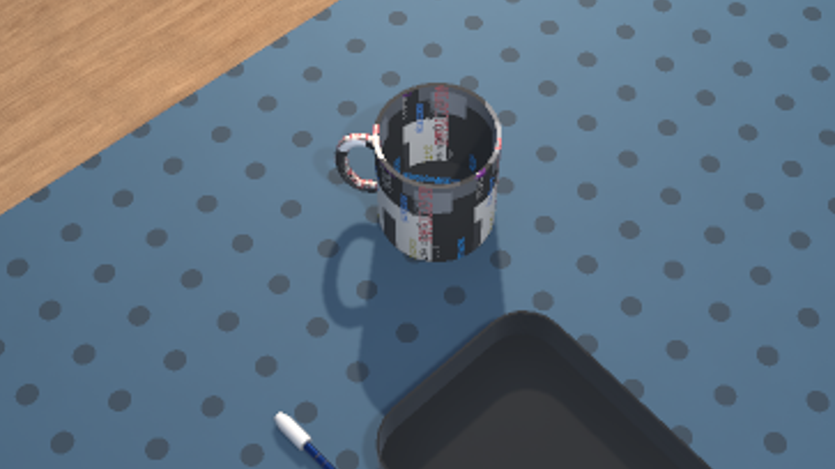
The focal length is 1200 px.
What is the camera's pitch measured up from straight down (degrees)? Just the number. 30
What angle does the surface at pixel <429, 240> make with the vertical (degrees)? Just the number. 0
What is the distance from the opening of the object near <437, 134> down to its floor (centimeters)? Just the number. 10.2
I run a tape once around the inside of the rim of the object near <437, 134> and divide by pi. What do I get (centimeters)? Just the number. 8.7
